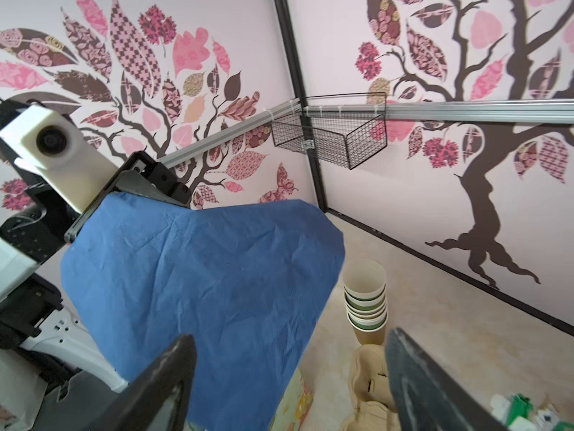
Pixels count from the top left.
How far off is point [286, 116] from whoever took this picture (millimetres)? It's roughly 870 millimetres from the lens.
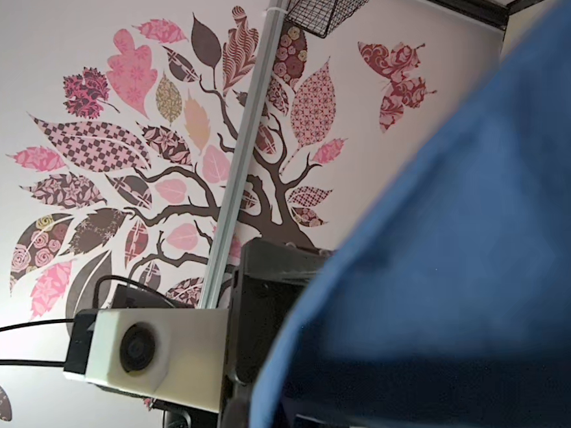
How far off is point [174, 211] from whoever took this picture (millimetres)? It's roughly 789 millimetres from the lens.
